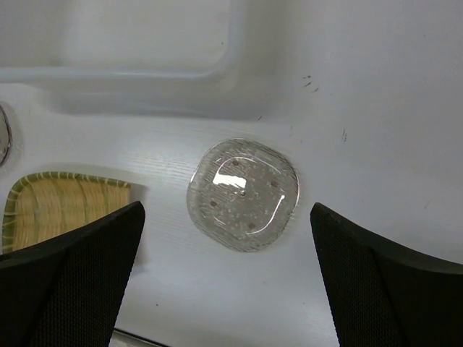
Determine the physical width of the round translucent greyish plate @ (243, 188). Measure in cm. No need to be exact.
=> To fit around the round translucent greyish plate @ (243, 188), the fingers should spread 15 centimeters.
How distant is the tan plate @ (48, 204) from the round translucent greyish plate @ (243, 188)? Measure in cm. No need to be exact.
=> As the crow flies, the round translucent greyish plate @ (243, 188) to the tan plate @ (48, 204) is 31 centimeters.
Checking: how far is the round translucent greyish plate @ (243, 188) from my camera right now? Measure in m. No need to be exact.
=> From the viewpoint of this photo, the round translucent greyish plate @ (243, 188) is 0.40 meters away.
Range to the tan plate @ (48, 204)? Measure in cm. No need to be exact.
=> In camera coordinates, the tan plate @ (48, 204) has a depth of 44 centimeters.
